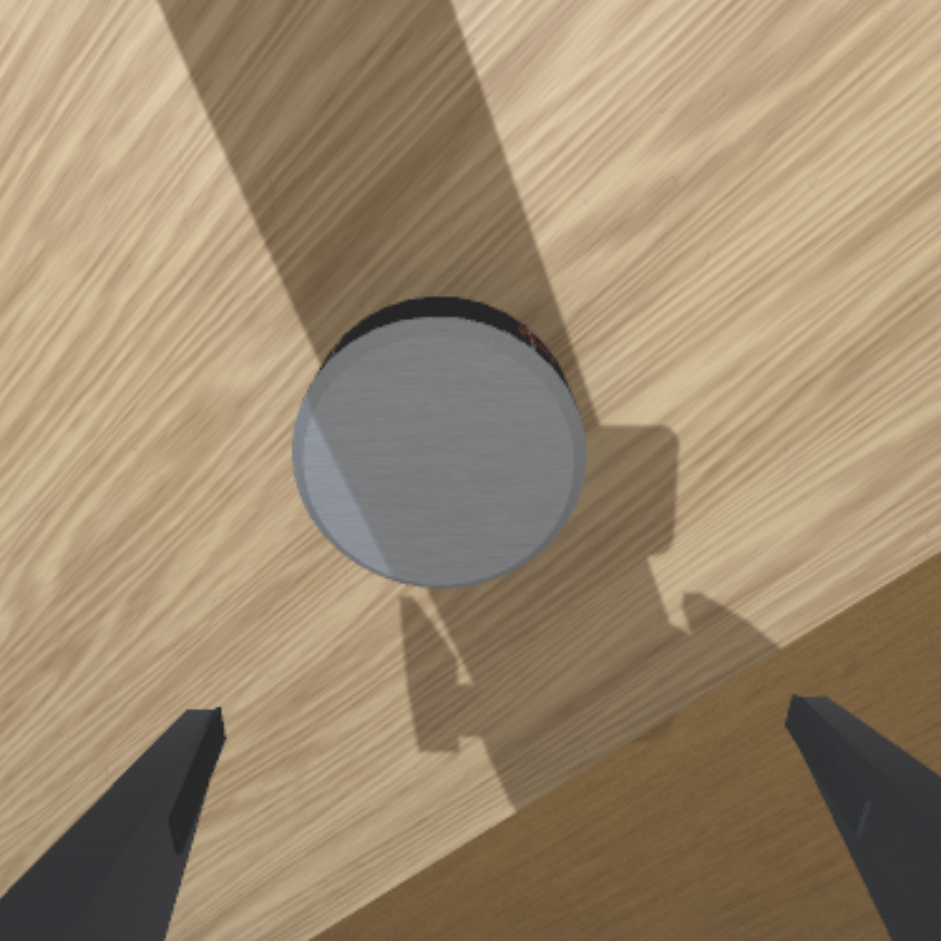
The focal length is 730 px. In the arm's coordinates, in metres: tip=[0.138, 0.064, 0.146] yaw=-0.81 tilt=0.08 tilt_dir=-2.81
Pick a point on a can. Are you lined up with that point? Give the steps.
Can: pixel (439, 444)
Going straight down, the gripper lands at: (488, 450)
Error right in the image ~ -0.014 m
Error up in the image ~ 0.002 m
Image right, in the arm's axes = (cos(yaw), sin(yaw)) = (cos(-0.81), sin(-0.81)) = (0.689, -0.724)
Image up, in the arm's axes = (-sin(yaw), cos(yaw)) = (0.724, 0.689)
Move = error right * image right + error up * image up = -0.014 * (0.689, -0.724) + 0.002 * (0.724, 0.689) = (-0.008, 0.012) m
Goal = tip + move = (0.138, 0.064) + (-0.008, 0.012) = (0.130, 0.076) m
Distance to move = sqrt((-0.008)**2 + 0.012**2) = 0.014 m
Lined up (within 0.02 m)? 0.014 < 0.02, so yes
